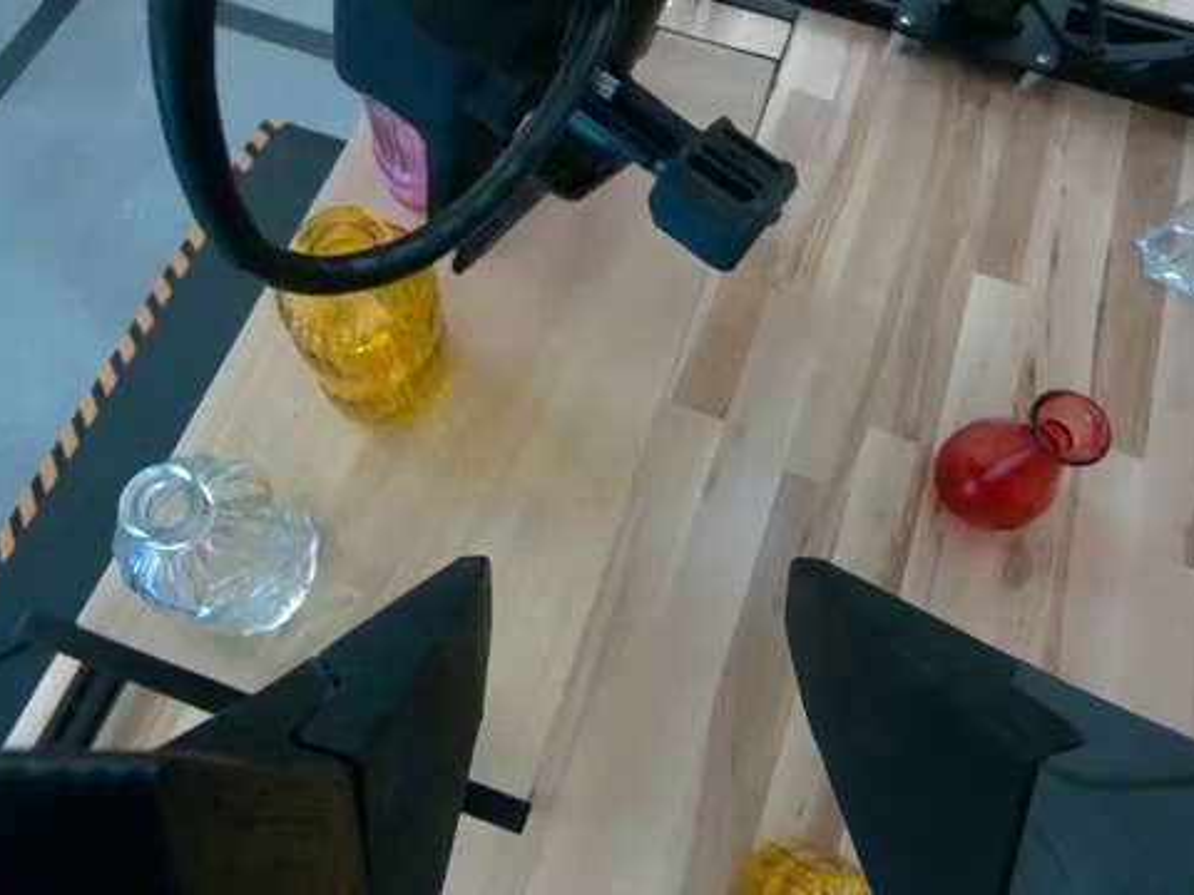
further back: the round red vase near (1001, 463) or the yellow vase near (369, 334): The round red vase.
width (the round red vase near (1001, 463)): 5.8 centimeters.
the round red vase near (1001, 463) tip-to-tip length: 10.1 centimeters.
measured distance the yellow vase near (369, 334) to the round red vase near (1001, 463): 35.6 centimeters.
